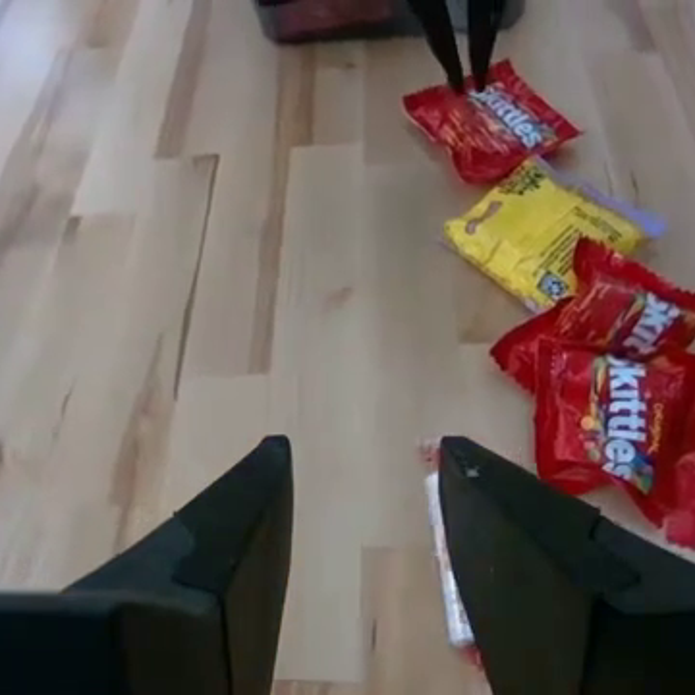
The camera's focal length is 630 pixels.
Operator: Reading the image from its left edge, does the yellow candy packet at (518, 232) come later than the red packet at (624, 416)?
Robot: no
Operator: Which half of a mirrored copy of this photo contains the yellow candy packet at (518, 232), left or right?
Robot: left
